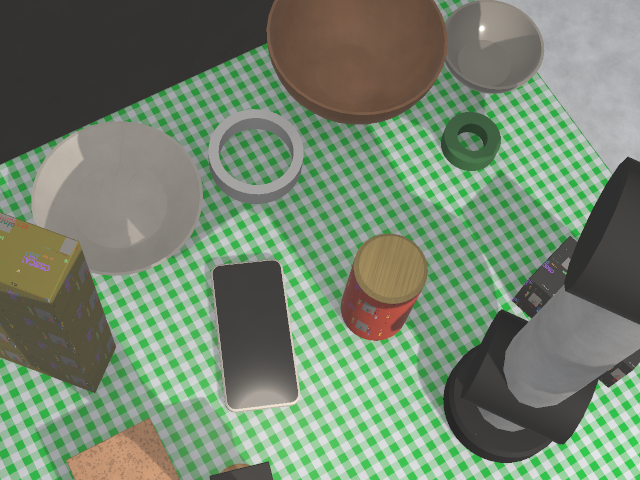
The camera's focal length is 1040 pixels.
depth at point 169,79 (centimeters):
171
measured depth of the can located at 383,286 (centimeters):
91
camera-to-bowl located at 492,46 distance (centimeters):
115
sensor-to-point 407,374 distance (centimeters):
100
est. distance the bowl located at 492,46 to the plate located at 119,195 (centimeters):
44
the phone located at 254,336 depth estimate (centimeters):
100
